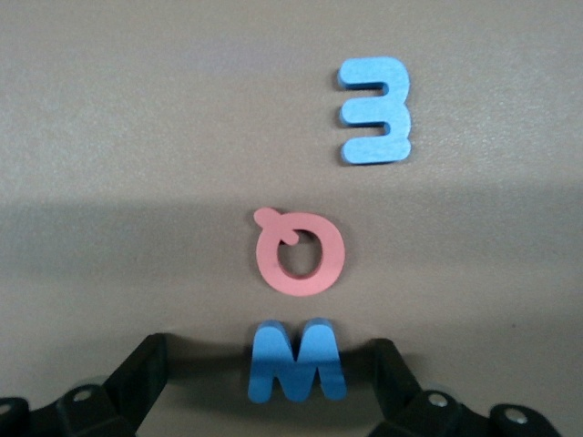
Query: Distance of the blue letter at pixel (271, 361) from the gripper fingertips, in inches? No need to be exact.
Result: Looks like 1 inch.
